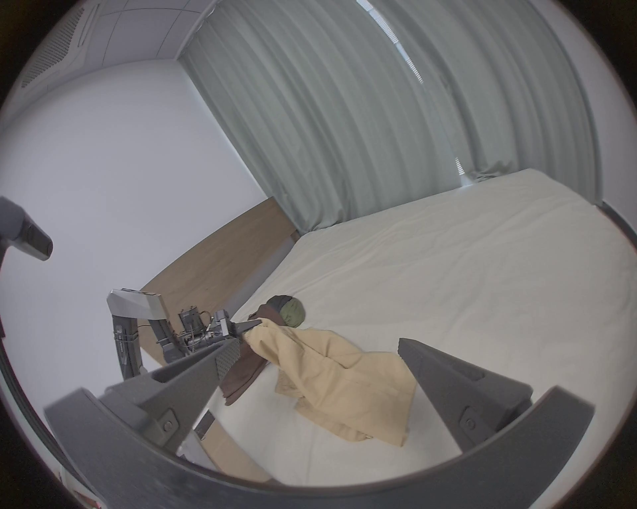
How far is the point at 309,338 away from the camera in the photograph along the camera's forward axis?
0.445m

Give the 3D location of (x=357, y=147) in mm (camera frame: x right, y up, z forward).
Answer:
(274, 740, 1049)

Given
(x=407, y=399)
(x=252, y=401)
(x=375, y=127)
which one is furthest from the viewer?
(x=375, y=127)

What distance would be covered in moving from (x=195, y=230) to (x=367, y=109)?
138.4cm

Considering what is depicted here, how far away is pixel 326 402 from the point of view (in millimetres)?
314

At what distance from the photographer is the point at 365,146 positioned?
1.024m

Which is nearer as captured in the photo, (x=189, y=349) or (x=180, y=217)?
(x=189, y=349)

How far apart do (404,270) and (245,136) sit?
1.608 m

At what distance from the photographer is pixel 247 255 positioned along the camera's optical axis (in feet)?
4.003

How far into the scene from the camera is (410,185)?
106.5cm

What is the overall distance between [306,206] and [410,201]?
0.865 meters

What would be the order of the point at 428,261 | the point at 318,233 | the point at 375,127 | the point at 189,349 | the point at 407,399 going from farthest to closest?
the point at 318,233, the point at 375,127, the point at 428,261, the point at 189,349, the point at 407,399

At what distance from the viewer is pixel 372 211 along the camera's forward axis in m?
1.304

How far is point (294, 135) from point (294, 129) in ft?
0.146

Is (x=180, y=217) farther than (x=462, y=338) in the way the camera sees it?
Yes

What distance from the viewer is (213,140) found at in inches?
47.37

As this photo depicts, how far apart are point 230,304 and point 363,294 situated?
865 millimetres

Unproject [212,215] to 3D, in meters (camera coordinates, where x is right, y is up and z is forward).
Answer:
(-0.777, 0.291, 1.136)

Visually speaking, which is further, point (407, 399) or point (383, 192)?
point (383, 192)

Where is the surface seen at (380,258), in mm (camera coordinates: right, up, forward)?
(281, -18, 743)

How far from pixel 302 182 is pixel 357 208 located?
512mm

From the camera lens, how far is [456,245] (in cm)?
54.3

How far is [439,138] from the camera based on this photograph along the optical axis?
2.590ft
